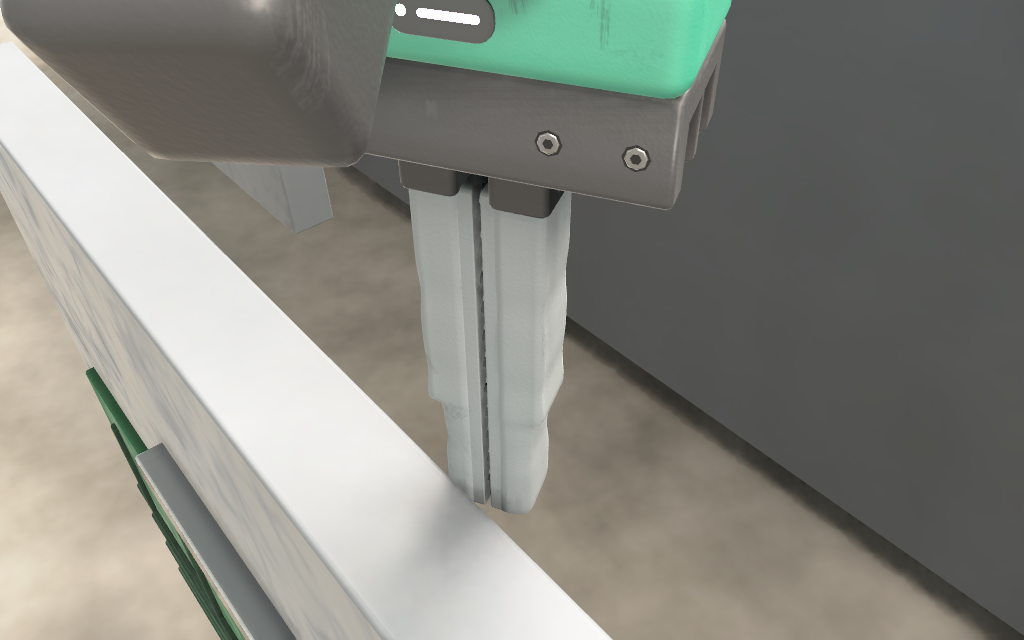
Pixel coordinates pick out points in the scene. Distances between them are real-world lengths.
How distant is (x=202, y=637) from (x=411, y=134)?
2.190 feet

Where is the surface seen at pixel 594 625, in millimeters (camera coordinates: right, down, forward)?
(19, 70, 196)

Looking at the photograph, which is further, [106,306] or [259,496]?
[106,306]

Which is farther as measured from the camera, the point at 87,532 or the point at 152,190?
the point at 87,532

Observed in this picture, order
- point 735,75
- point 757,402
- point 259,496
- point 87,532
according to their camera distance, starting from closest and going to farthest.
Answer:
point 259,496 < point 735,75 < point 757,402 < point 87,532

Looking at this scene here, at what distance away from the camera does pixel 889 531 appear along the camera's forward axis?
683 millimetres

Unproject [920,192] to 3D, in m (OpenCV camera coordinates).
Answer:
(0.254, -0.079, 0.533)

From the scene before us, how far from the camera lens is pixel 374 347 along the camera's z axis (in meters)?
0.975

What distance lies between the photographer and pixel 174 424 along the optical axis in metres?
0.337

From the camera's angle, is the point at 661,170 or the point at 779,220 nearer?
the point at 661,170

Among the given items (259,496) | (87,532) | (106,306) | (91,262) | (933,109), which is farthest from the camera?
(87,532)

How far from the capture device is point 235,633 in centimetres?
51.4

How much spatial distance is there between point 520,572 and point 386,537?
0.036 m

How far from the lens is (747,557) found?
0.741m

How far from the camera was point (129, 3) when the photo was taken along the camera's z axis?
63 millimetres

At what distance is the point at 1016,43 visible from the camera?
0.452 metres

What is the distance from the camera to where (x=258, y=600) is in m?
0.343

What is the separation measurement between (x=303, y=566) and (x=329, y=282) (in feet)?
2.817

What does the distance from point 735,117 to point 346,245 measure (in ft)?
2.103

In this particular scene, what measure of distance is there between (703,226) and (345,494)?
52.5 cm

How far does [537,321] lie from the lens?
18.5 cm

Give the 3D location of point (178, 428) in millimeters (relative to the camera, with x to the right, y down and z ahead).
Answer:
(-129, 42, 333)

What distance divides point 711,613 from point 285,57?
2.332ft
